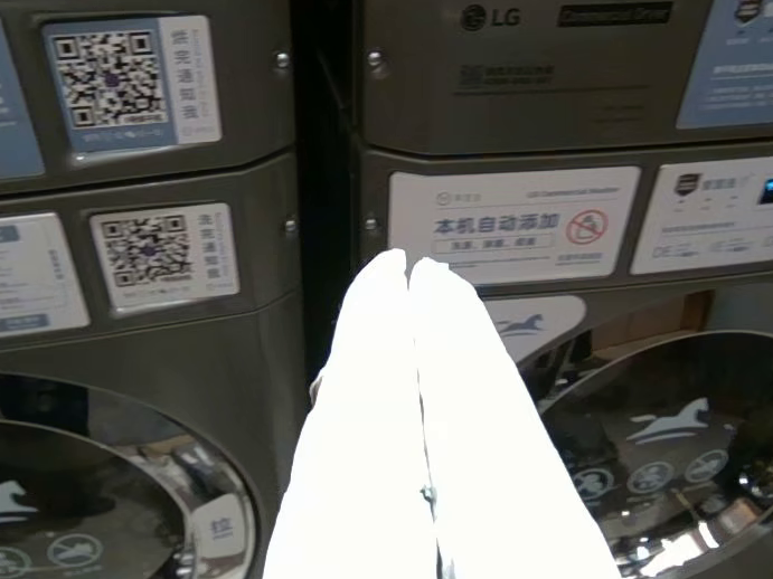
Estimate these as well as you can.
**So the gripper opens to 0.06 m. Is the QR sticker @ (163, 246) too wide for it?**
yes

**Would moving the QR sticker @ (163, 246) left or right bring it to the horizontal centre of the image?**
right

